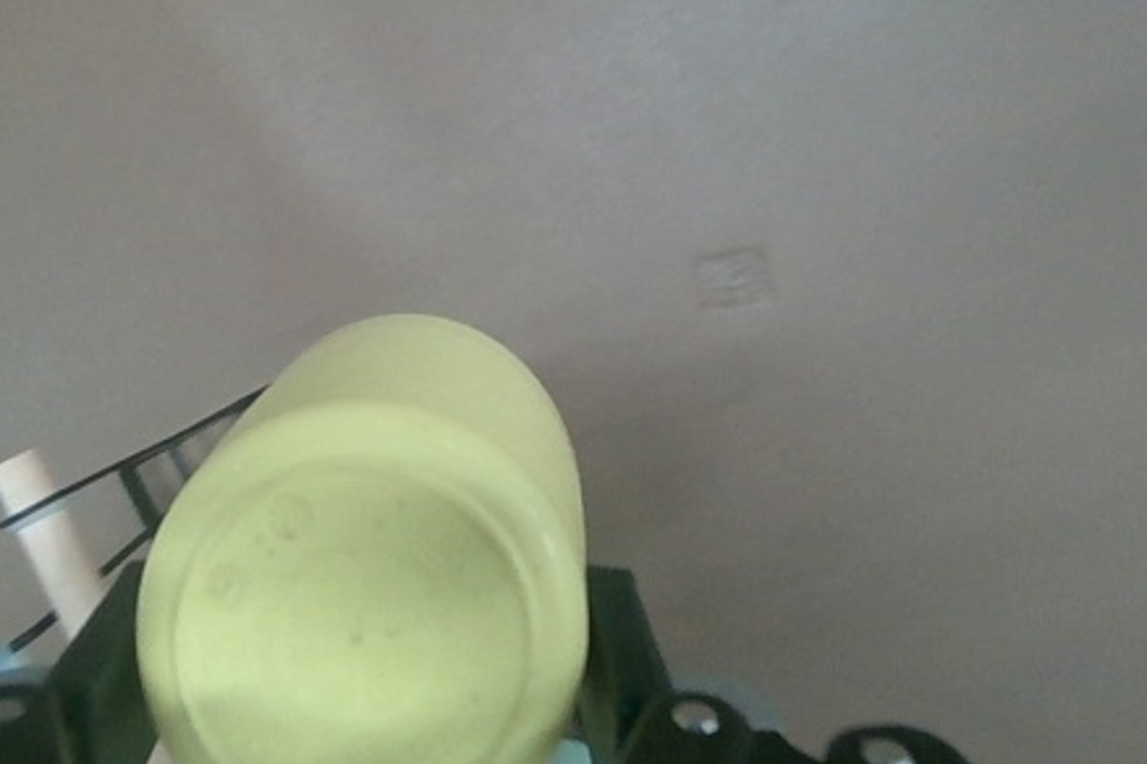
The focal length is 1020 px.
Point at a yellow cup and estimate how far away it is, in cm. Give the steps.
Location: (360, 618)
Edges: (142, 590), (582, 590)
Size in pixels = 582 - 142 = 440 px
Real size ~ 5.6 cm
Distance from the camera = focal length * real size / size in pixels = 1020 * 5.6 / 440 = 13.0 cm
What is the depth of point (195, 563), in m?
0.128
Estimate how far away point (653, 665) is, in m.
0.125
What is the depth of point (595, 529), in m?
0.410
